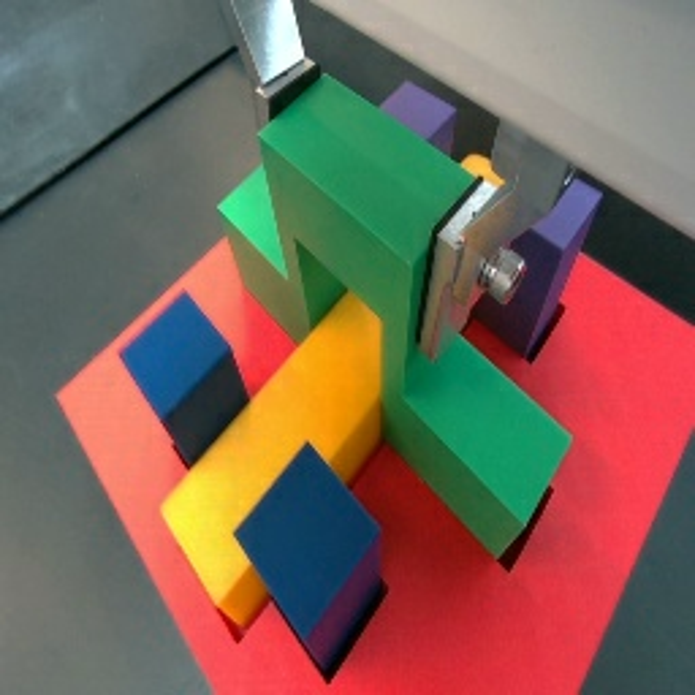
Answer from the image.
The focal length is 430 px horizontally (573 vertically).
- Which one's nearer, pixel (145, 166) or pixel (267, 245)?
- Pixel (267, 245)
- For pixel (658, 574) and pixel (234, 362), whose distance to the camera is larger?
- Pixel (658, 574)
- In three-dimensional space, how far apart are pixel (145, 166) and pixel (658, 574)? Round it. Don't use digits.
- Sixteen inches
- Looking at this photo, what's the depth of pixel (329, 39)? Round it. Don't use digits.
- Seventeen inches
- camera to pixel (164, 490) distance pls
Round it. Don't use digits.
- Seven inches
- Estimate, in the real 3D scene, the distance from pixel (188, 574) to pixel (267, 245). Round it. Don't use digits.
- Four inches
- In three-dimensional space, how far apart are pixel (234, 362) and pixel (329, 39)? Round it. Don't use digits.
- Fifteen inches
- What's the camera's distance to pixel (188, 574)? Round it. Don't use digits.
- Seven inches
